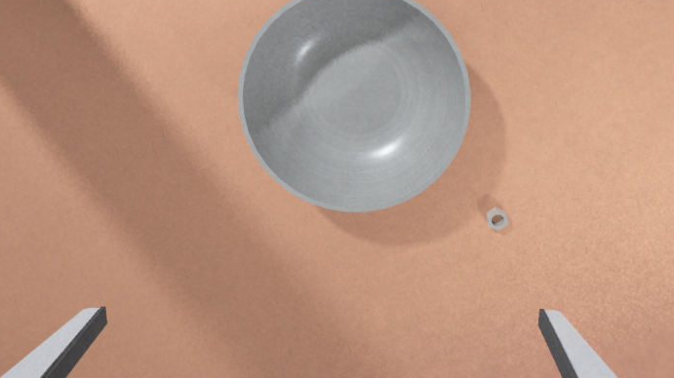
How far do the fingertips need to slide left or right to match up with the nut? (Unit: cm) No need to be exact. Don't use digits.

Right: nine centimetres

For alignment with the spot at pixel (x=673, y=175), is a left correction of the hand required? (yes/no)

No

the bowl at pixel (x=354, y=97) less than 70 centimetres from the end effector fingertips
(yes/no)

Yes

